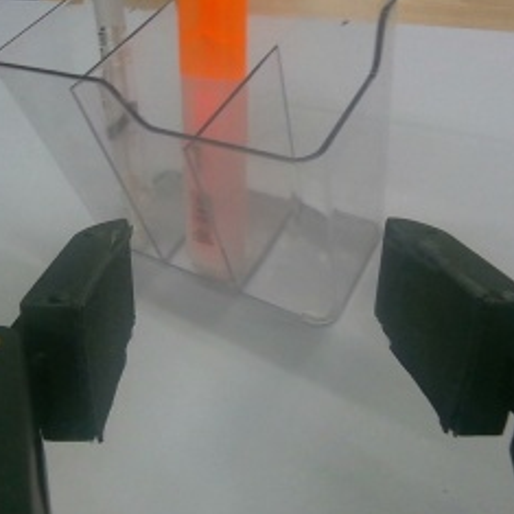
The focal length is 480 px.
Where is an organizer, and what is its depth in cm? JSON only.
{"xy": [235, 162], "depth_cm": 13.5}
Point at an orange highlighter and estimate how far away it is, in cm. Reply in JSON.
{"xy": [204, 64], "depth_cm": 16.3}
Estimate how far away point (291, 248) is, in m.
0.154
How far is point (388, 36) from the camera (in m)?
0.134
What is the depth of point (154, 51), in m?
0.177
